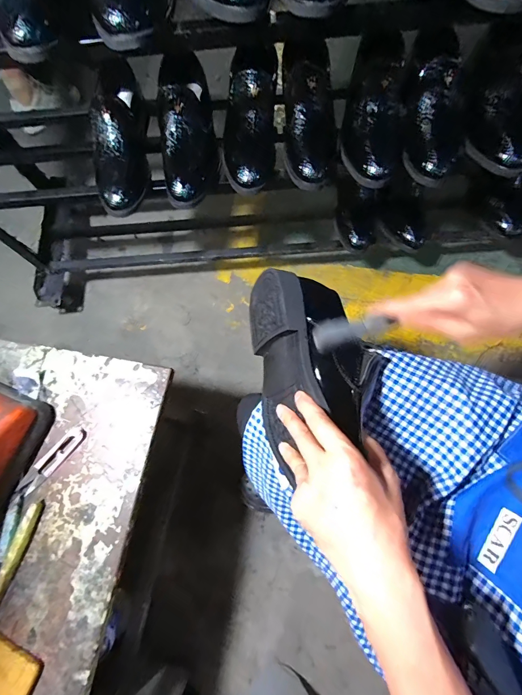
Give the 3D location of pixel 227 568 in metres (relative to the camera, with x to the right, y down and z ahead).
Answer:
(-0.075, 0.499, 0.731)

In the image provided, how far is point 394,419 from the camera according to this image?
1.118 ft

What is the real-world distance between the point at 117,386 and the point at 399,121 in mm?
610

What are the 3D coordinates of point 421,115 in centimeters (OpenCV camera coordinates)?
(26.4, -38.2, 53.5)

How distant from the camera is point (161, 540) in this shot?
71.8cm

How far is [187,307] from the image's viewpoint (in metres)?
0.896

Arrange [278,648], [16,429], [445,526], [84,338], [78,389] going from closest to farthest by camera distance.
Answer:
[445,526] < [16,429] < [78,389] < [278,648] < [84,338]

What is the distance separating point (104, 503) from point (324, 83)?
2.351 ft

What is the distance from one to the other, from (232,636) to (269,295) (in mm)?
725

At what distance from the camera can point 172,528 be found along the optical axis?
73.0cm

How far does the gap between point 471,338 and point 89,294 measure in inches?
37.69

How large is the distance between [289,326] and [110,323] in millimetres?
731

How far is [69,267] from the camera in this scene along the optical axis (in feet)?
2.688

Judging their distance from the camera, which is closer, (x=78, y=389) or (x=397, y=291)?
(x=78, y=389)

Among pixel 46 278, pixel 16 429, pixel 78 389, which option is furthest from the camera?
pixel 46 278

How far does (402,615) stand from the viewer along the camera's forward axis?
7.80 inches

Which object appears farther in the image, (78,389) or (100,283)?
(100,283)

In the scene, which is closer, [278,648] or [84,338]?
[278,648]

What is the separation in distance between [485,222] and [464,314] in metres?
0.672

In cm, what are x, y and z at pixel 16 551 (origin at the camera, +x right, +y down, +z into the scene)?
(-29.1, 24.2, 38.5)

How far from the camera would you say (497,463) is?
0.330 m

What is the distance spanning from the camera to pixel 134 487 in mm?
410

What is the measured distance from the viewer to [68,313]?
0.921m
